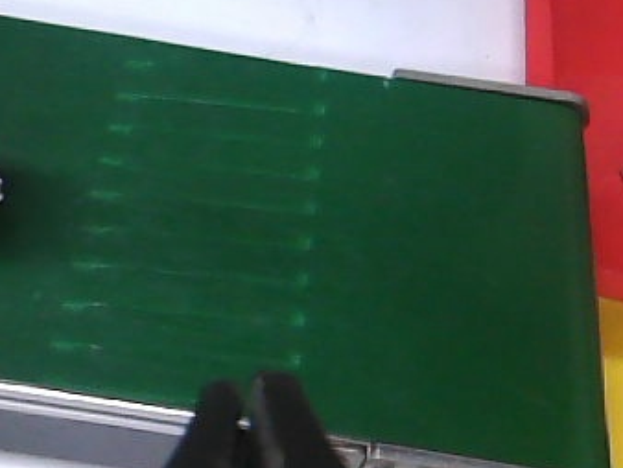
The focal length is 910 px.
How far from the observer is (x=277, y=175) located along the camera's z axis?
330 millimetres

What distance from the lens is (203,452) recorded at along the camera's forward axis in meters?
0.092

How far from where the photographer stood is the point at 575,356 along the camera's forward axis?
311 mm

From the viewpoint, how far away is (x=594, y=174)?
437 millimetres

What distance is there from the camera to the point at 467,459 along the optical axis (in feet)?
0.943

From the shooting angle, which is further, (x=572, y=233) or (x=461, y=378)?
(x=572, y=233)

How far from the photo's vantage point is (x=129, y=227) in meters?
0.310

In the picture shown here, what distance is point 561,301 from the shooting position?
0.321 m

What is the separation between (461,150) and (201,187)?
10.0 centimetres

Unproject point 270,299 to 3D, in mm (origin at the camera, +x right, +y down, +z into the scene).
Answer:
(-14, 22, 305)

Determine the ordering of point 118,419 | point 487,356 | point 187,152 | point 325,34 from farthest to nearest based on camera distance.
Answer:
point 325,34
point 187,152
point 487,356
point 118,419

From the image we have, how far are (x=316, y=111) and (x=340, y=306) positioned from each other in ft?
0.266

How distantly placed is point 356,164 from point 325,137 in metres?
0.016

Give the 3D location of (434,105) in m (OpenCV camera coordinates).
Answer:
(0.047, -0.050, 0.355)

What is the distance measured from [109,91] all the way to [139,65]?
0.65 inches

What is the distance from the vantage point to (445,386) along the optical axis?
0.299 meters

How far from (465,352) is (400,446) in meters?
0.040

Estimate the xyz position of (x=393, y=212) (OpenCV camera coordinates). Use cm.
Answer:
(2.9, -0.8, 32.9)

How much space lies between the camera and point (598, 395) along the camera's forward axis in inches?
12.08

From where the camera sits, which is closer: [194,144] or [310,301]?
[310,301]

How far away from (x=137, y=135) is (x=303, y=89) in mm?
67

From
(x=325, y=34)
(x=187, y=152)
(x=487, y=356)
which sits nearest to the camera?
(x=487, y=356)

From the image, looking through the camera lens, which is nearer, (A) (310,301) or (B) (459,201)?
(A) (310,301)
